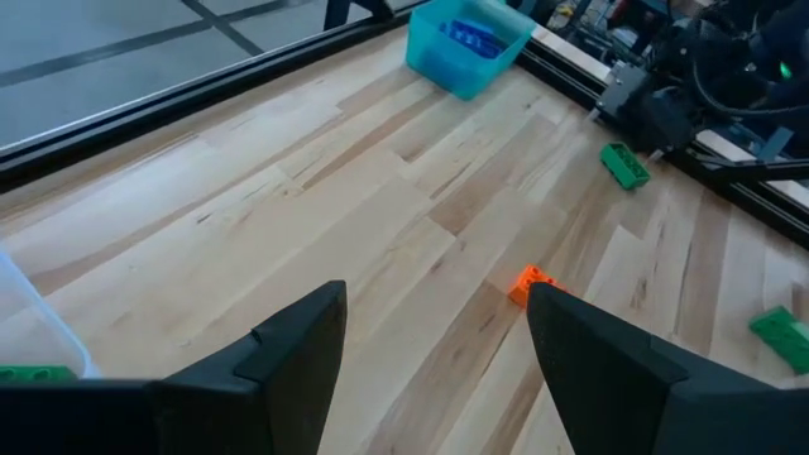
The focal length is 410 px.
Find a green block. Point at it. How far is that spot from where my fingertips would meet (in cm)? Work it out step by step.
Where the fingertips would meet: pixel (445, 302), depth ~ 11.0 cm
Green block: pixel (620, 158), depth ~ 53.2 cm
Forward = object depth - fingertip depth = 53.2 - 11.0 = 42.2 cm
Right of the fingertips ~ 26.8 cm
Down from the fingertips ~ -11.4 cm
Total distance = sqrt(forward**2 + right**2 + down**2) = sqrt(42.2**2 + 26.8**2 + (-11.4)**2) = 51.3 cm
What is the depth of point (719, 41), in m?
0.400
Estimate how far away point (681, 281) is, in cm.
45.4
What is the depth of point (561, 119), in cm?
59.1
